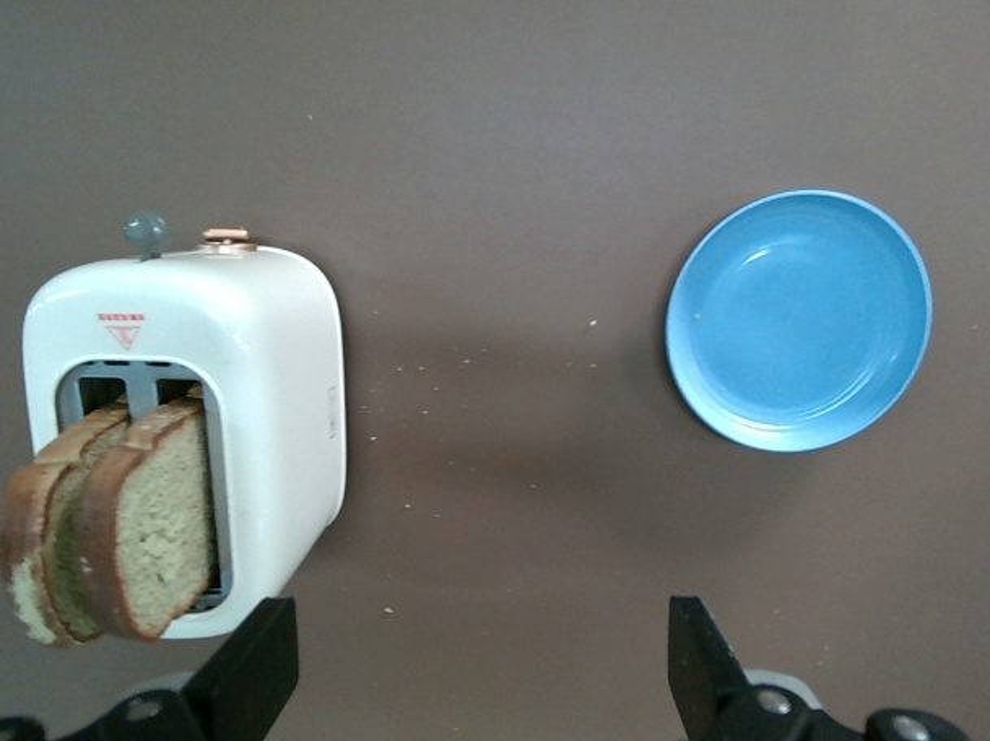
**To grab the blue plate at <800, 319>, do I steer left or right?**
right

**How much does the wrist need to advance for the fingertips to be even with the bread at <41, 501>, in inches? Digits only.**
4.6

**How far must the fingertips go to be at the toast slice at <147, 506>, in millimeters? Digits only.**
222

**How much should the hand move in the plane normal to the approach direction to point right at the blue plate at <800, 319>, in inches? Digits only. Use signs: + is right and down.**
(8.8, -2.9)

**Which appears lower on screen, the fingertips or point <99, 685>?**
point <99, 685>

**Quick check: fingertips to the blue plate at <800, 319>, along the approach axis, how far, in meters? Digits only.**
0.329

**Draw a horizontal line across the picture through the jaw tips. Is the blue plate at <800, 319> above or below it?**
above

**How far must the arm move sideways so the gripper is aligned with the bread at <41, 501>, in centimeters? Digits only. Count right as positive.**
-20.9

